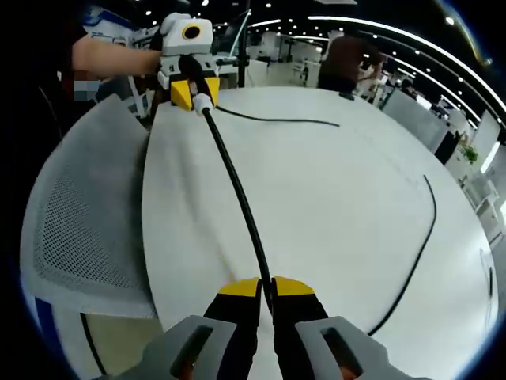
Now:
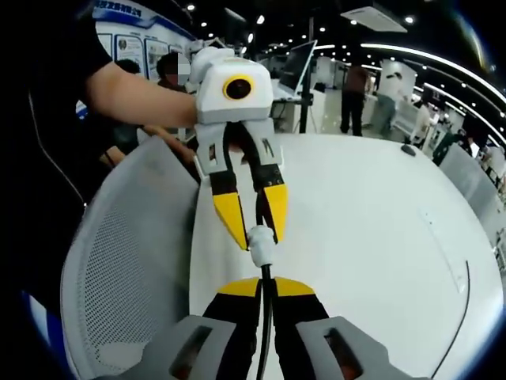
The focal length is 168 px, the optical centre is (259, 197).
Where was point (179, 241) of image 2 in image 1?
[135, 171]
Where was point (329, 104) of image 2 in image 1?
[273, 74]
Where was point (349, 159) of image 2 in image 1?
[284, 99]
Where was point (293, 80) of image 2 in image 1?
[229, 45]
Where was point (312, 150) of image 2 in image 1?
[249, 97]
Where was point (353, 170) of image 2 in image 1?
[287, 105]
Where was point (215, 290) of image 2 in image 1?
[166, 193]
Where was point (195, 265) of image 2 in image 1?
[149, 181]
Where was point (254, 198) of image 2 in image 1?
[197, 129]
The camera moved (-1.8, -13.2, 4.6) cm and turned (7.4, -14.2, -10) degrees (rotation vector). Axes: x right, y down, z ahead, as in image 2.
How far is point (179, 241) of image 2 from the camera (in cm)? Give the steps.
Same point in image 1: (135, 171)
Lens distortion: too large to triangulate
Estimated depth ≈ 27.7 cm
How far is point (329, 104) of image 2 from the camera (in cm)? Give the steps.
Same point in image 1: (273, 74)
Lens distortion: too large to triangulate
Estimated depth ≈ 396.2 cm
